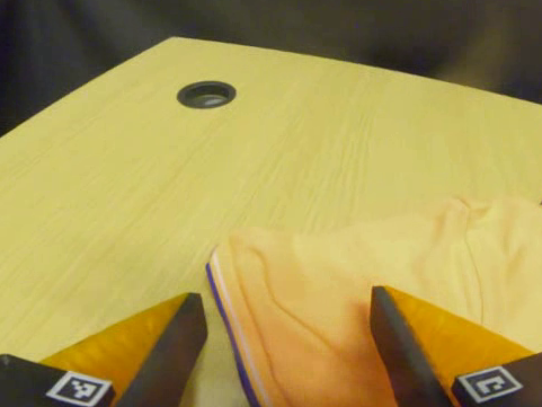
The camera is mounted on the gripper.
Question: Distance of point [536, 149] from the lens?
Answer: Around 274 millimeters

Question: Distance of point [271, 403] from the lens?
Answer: Around 133 millimeters

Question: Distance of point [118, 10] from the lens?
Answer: Around 451 millimeters

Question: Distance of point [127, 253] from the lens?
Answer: Around 189 millimeters

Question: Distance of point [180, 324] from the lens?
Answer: Around 128 millimeters

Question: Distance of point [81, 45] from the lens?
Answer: Around 513 millimeters

